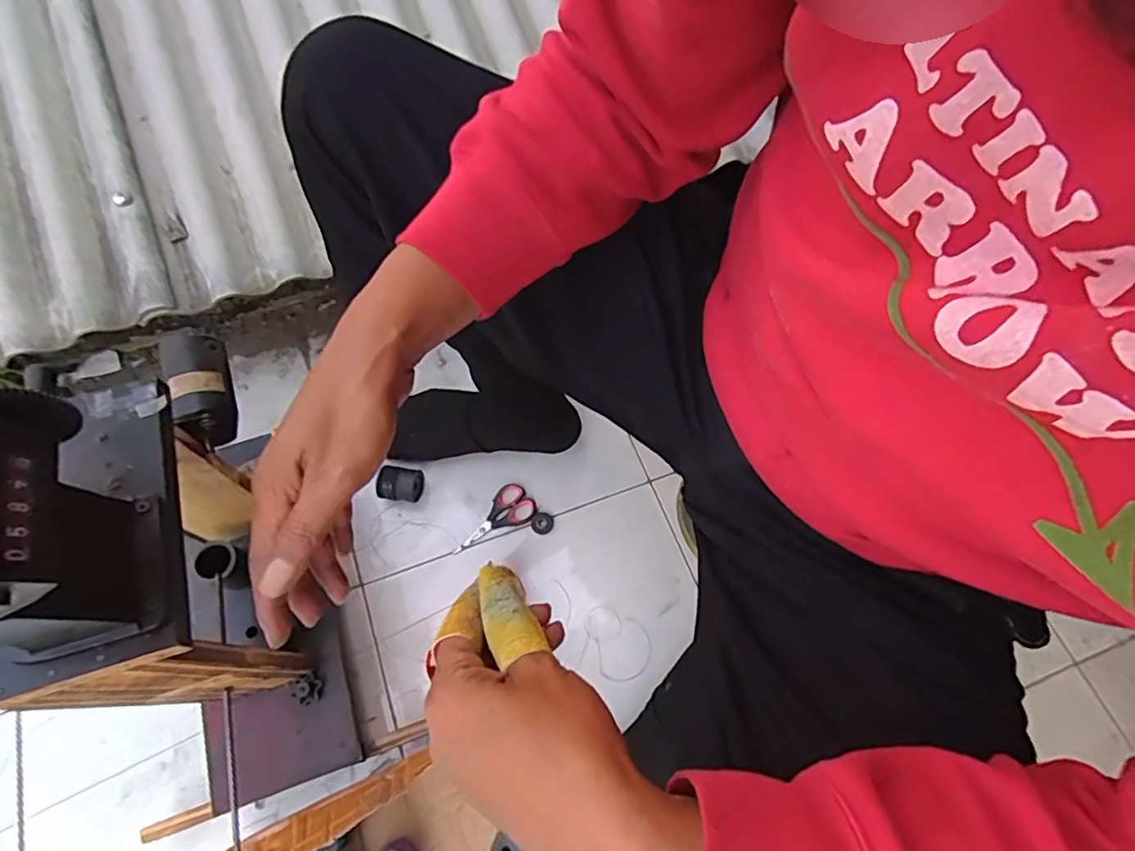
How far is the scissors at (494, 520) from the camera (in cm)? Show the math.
Edges: (507, 483), (458, 552)
Real size across the view ≈ 11.2 cm
Size in pixels = √((507 − 458)² + (552 − 483)²) = 85 px
Focal length ≈ 610 px
Distance from the camera = focal length × real size ÷ size in pixels = 610 × 11.2 ÷ 85 = 80.4 cm
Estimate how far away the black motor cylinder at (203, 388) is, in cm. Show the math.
Edges: (186, 328), (214, 448)
Real size across the view ≈ 11.5 cm
Size in pixels = √((214 − 186)² + (448 − 328)²) = 123 px
Distance from the camera = focal length × real size ÷ size in pixels = 610 × 11.5 ÷ 123 = 57.0 cm
